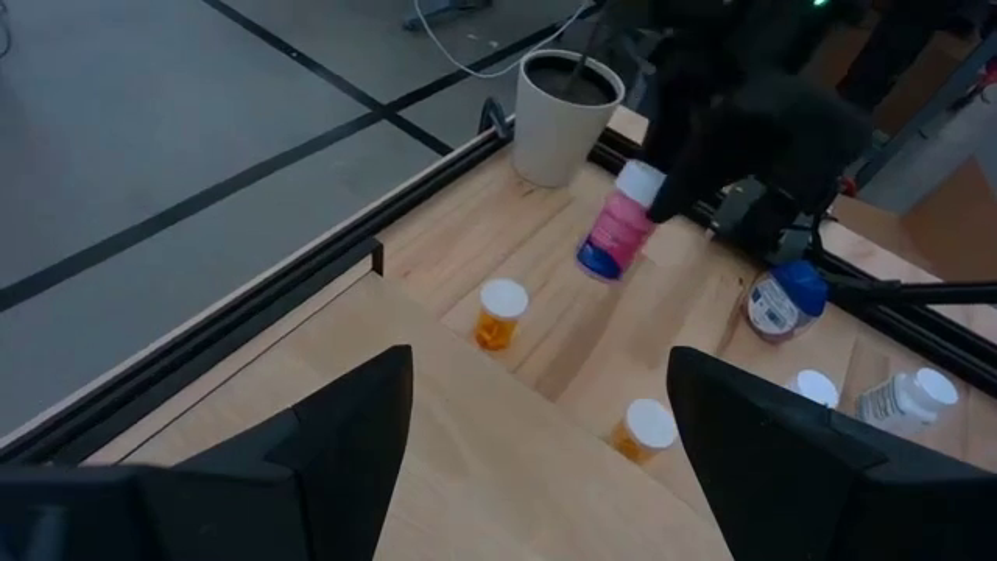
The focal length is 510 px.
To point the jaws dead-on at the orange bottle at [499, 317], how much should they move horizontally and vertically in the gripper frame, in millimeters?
left 14 mm, down 133 mm

